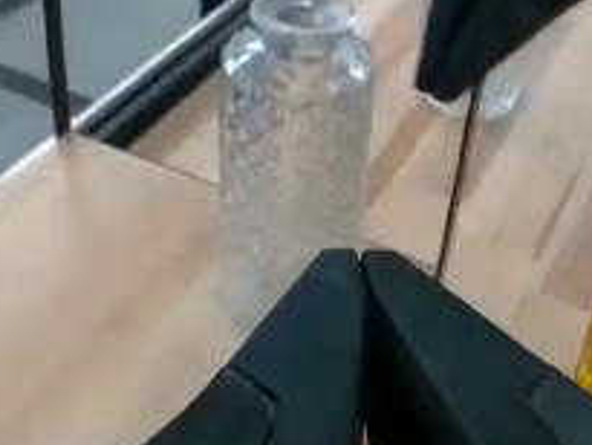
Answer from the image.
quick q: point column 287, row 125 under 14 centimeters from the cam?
No

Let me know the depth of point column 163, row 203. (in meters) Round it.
0.43 meters

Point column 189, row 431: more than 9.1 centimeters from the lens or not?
No

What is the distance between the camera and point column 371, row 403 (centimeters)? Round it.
9 centimeters

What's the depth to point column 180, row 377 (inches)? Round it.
14 inches

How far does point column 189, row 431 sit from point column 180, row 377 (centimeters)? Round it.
30 centimeters

